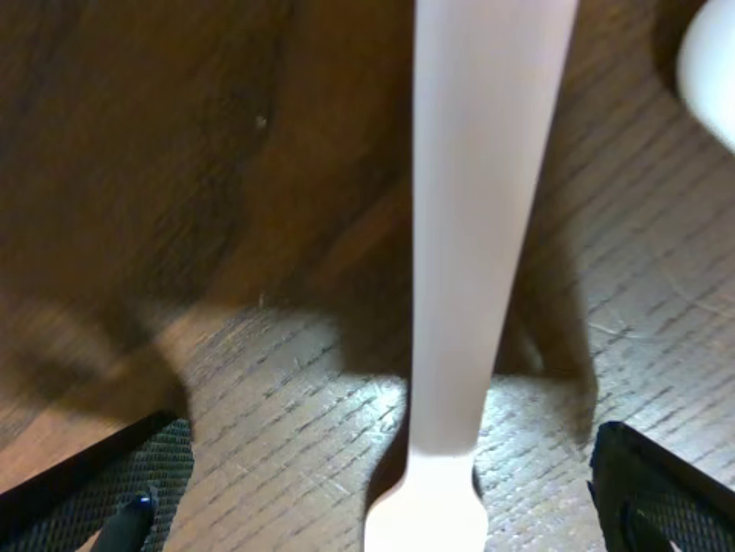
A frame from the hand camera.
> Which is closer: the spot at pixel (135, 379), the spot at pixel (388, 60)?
spot at pixel (388, 60)
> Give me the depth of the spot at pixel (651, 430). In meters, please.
0.10
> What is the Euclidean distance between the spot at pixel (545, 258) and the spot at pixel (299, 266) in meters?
0.04
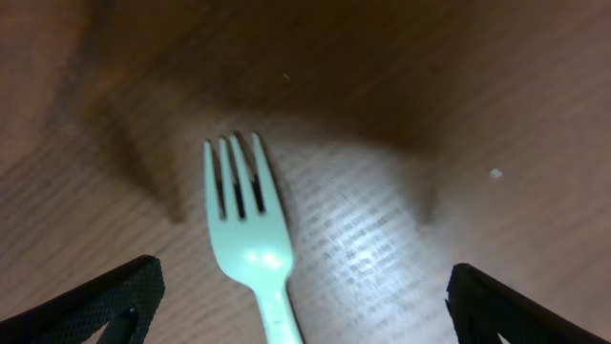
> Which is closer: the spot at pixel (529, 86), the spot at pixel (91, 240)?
spot at pixel (529, 86)
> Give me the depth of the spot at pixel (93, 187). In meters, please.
0.11
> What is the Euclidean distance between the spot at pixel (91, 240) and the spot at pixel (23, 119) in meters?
0.05
